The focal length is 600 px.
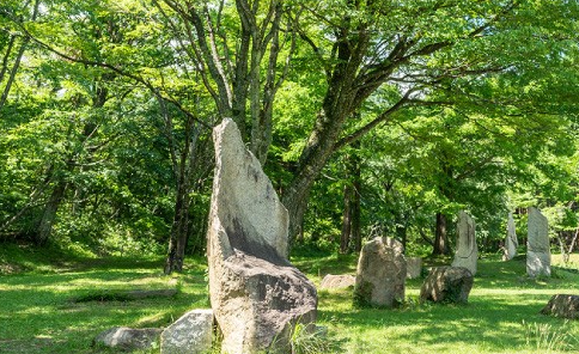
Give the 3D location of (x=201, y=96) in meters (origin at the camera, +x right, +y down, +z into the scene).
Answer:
(-2.45, -2.27, 17.22)

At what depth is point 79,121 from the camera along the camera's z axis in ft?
73.0

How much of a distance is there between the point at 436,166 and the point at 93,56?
9.60m

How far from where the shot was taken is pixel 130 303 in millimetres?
12174

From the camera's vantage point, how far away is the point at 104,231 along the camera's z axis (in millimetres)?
28244

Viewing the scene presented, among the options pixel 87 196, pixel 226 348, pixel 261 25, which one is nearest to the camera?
pixel 226 348

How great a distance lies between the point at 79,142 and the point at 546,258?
1641cm

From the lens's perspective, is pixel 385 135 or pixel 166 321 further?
pixel 385 135

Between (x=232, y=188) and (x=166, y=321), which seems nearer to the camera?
(x=232, y=188)

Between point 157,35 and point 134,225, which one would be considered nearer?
point 157,35

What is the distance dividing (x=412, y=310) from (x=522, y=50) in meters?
5.07

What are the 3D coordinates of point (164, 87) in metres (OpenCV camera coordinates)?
(-3.00, -2.16, 14.87)

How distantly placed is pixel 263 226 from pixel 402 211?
18524 mm

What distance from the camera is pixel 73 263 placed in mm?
23465

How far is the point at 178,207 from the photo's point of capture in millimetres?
17754

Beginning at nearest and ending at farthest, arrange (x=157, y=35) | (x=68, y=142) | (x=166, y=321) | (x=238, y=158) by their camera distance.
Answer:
(x=238, y=158) → (x=166, y=321) → (x=157, y=35) → (x=68, y=142)

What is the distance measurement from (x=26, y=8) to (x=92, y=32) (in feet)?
21.2

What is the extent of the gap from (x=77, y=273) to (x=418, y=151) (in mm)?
11443

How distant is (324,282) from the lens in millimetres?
14235

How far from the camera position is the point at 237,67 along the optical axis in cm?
1147

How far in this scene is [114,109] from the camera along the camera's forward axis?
22474mm

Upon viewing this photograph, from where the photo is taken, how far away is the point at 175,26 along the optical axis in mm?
11603

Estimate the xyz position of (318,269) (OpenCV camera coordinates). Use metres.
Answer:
(0.94, 2.94, 19.04)
